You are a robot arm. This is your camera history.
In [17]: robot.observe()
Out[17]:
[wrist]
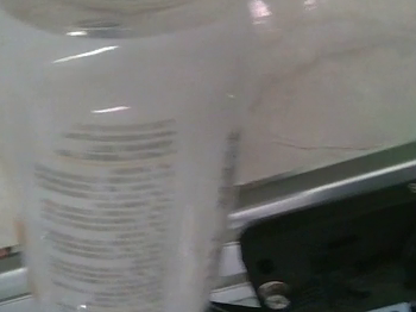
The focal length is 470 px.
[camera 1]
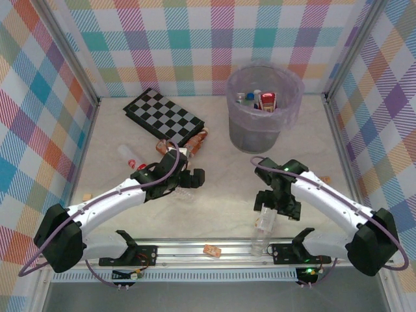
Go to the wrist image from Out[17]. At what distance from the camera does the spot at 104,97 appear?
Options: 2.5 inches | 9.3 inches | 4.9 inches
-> 4.9 inches
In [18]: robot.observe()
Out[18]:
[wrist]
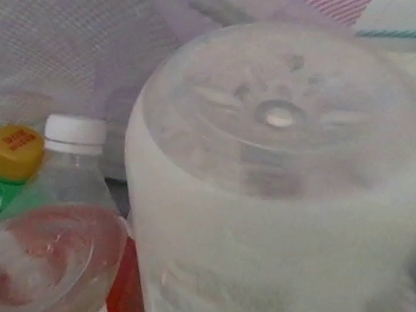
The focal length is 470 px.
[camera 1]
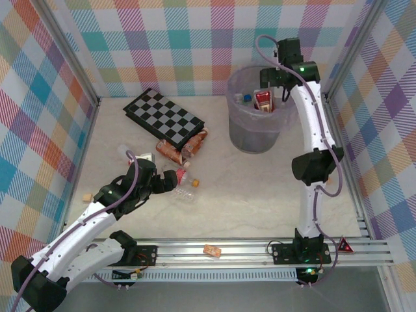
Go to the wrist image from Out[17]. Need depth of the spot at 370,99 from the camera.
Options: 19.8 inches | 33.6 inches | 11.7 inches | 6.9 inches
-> 6.9 inches
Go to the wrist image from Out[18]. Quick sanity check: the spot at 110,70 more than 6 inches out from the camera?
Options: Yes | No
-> Yes
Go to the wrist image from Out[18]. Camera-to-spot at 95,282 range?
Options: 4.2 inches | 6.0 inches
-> 6.0 inches
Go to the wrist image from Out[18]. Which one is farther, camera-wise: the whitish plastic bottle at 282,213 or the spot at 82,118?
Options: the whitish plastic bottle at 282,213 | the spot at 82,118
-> the spot at 82,118
